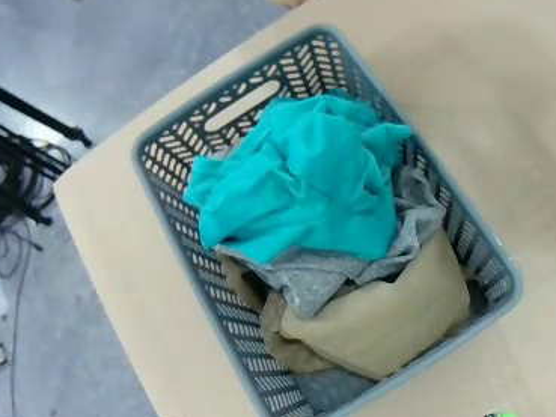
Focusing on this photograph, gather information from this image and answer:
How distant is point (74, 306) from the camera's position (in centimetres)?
159.4

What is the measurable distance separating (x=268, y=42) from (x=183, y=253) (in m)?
0.312

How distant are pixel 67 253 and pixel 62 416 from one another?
510 millimetres

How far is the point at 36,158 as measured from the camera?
144.3 cm

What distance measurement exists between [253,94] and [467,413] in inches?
14.41

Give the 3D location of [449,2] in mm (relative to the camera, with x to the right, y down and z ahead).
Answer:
(200, -246, 595)

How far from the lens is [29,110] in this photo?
1.454 metres

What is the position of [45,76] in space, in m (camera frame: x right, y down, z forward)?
(-0.881, -0.503, 1.910)

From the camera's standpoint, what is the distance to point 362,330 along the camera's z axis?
16.29 inches

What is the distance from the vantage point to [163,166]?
1.745ft

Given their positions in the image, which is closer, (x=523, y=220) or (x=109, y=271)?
(x=523, y=220)

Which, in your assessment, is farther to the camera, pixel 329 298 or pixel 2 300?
pixel 2 300

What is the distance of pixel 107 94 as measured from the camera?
178.8cm

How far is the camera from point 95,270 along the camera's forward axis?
0.612m

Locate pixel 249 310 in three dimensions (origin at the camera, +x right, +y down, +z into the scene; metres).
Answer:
(-0.027, 0.096, 0.507)

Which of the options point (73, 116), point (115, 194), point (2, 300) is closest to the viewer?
point (115, 194)

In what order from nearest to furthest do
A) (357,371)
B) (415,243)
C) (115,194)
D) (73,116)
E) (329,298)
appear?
(415,243), (329,298), (357,371), (115,194), (73,116)

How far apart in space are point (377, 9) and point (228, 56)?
188 millimetres

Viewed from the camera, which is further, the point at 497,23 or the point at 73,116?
the point at 73,116

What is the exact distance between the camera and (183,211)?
52.2cm

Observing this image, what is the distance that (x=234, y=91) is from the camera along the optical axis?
0.500 meters

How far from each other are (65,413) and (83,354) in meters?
0.195

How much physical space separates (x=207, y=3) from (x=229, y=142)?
139.5 centimetres
